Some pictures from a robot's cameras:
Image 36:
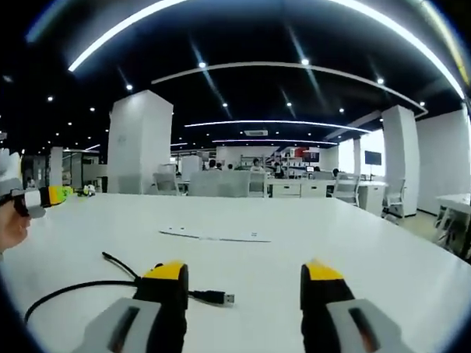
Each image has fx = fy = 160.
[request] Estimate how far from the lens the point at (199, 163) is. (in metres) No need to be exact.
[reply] Roughly 2.6 metres.
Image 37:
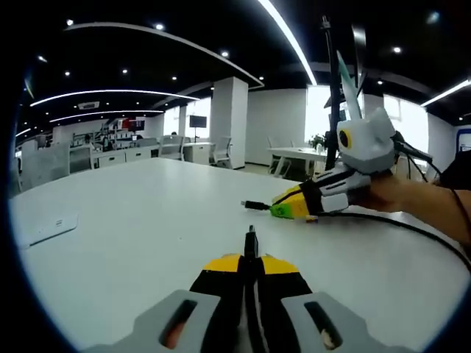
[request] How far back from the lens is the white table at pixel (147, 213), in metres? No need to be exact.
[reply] 0.2 metres or so.
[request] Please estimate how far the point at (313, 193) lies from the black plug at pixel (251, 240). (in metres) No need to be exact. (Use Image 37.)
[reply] approx 0.1 metres
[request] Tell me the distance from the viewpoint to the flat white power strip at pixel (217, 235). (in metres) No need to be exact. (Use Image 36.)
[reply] The flat white power strip at pixel (217, 235) sits about 0.4 metres away.
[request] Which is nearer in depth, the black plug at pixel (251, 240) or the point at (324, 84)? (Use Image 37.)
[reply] That would be the black plug at pixel (251, 240).
